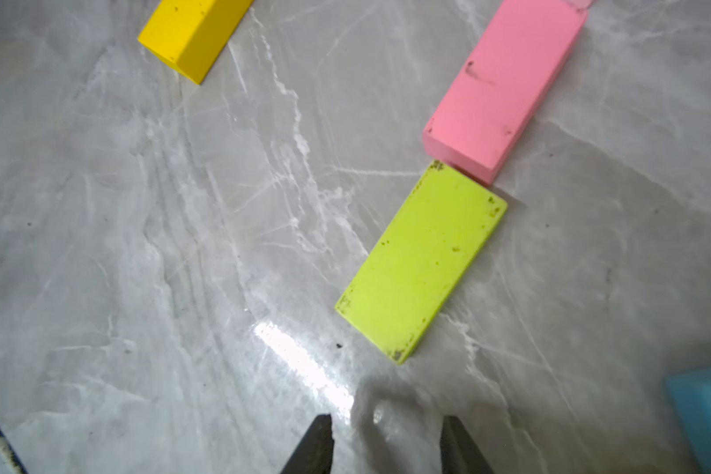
<question>Tell me if the green block at (x=422, y=261) would slide into a 0.51 inches opening without touching the sides. Answer yes or no.</question>
<answer>no</answer>
<question>What depth would a depth sensor at the camera report for the green block at (x=422, y=261) in inches?</question>
<answer>3.9 inches</answer>
<question>Who's closer to the camera, the bare tabletop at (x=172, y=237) or the pink block at (x=505, y=88)?</question>
<answer>the pink block</answer>
<question>Let me check the distance from the bare tabletop to the pink block at (x=505, y=88). [inches]</question>
<answer>6.1 inches</answer>
